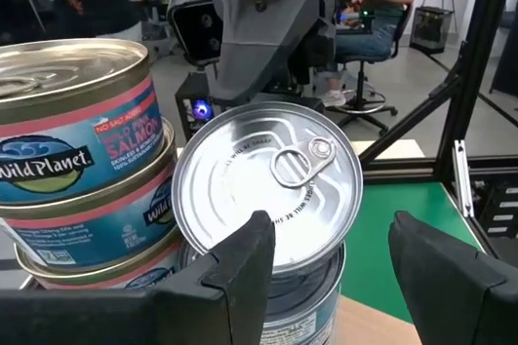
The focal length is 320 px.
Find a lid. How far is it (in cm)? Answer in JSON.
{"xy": [269, 160], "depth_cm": 14.0}
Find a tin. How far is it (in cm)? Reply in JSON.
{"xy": [74, 117], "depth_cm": 10.9}
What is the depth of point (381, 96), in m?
2.992
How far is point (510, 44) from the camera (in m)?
2.840
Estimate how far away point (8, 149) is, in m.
0.104
